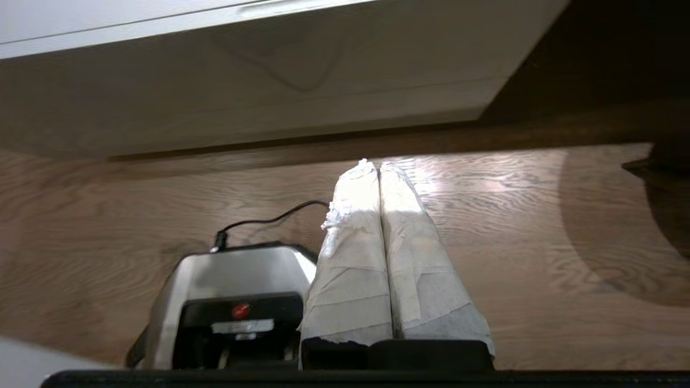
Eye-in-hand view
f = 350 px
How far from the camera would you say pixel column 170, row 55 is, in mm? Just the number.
414
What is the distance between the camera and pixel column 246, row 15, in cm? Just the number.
35.3
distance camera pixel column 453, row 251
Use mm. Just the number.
856
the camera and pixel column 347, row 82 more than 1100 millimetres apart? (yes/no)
No.
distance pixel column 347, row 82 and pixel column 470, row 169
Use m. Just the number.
0.467
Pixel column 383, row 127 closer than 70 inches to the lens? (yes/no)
Yes.
